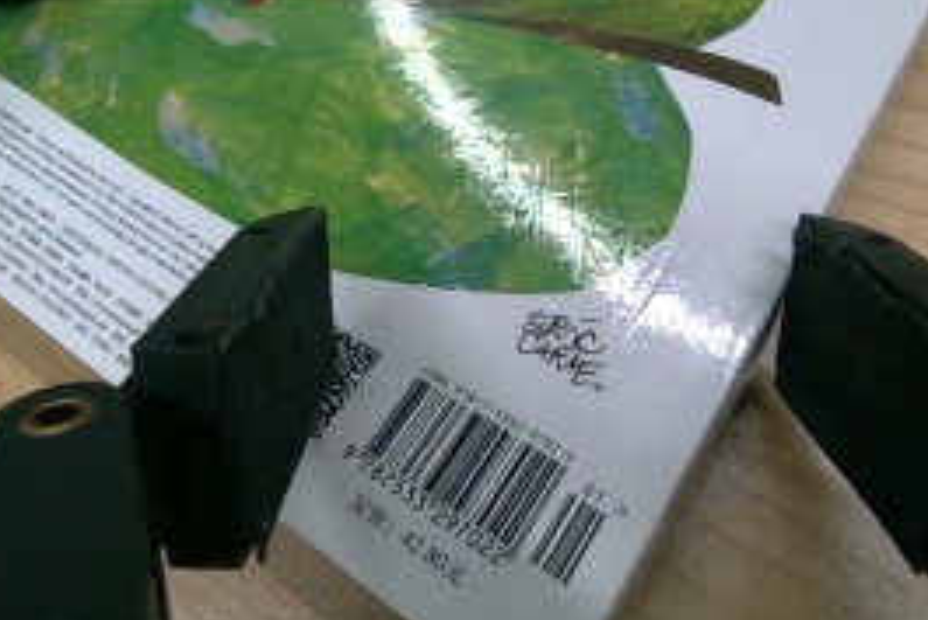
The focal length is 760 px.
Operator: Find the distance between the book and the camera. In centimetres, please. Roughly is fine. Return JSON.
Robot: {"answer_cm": 13}
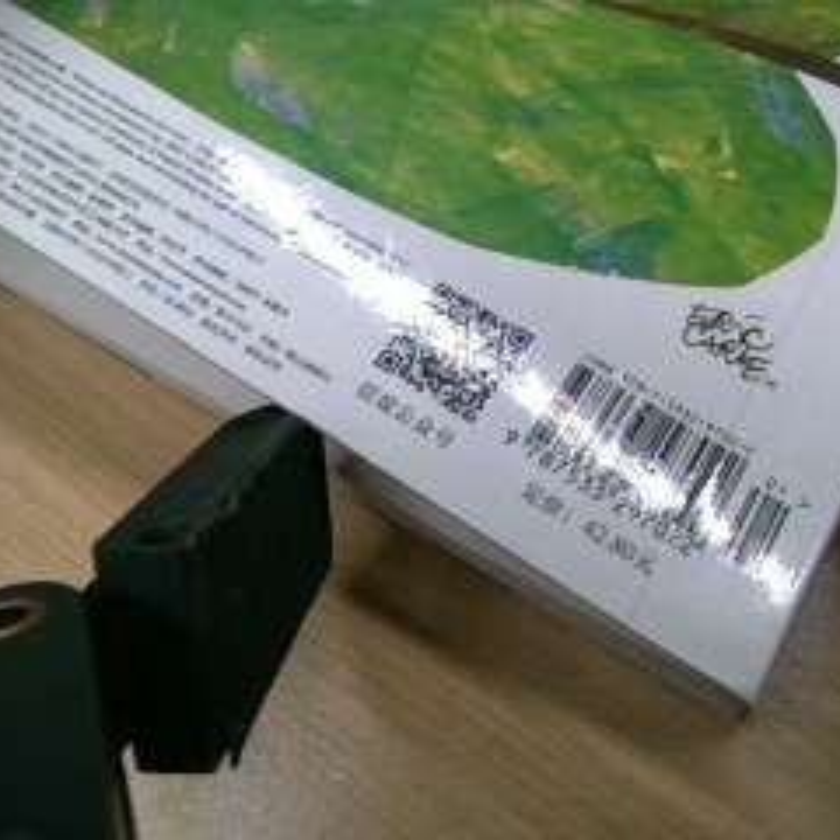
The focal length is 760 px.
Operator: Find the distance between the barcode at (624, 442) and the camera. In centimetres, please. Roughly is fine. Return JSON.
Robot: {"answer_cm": 8}
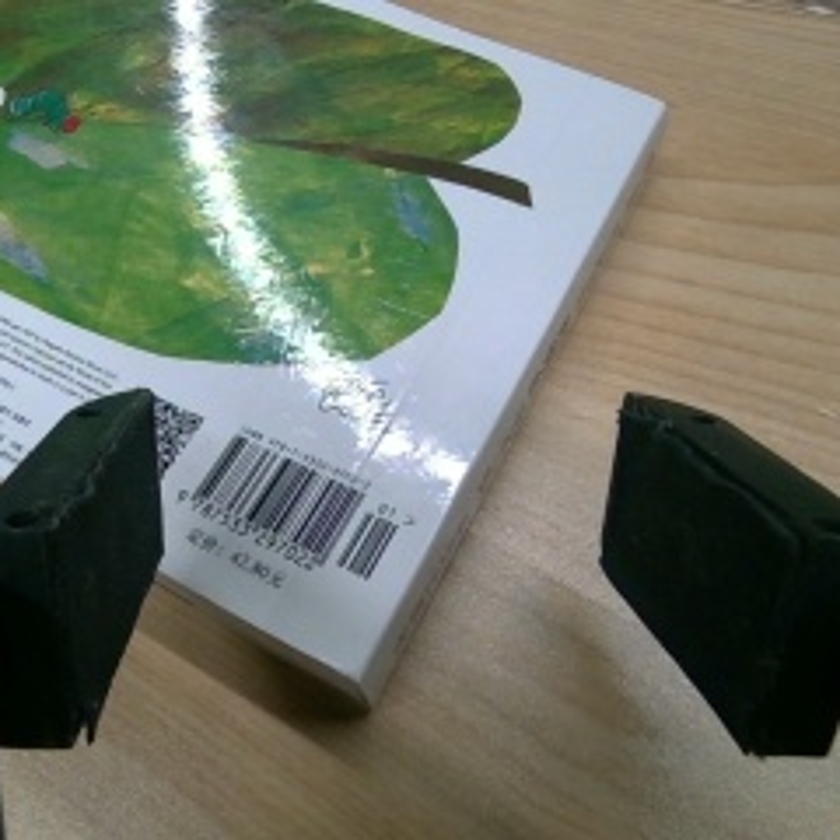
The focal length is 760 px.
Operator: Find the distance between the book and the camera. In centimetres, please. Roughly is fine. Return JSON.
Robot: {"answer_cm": 14}
